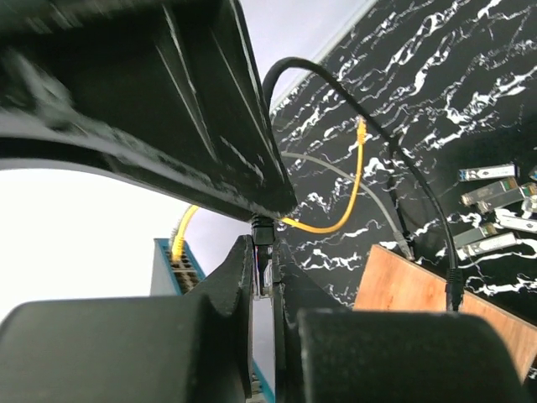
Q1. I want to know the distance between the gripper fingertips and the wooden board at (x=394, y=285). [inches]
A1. Close to 14.6 in.

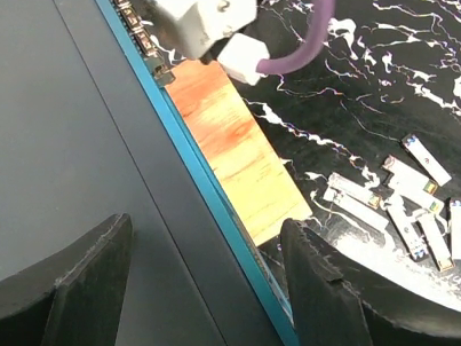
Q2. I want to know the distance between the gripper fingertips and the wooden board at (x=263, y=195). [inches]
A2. Close to 12.7 in.

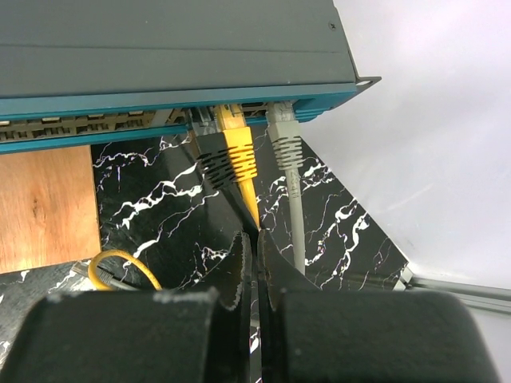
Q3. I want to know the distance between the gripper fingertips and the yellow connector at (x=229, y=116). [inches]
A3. Close to 2.2 in.

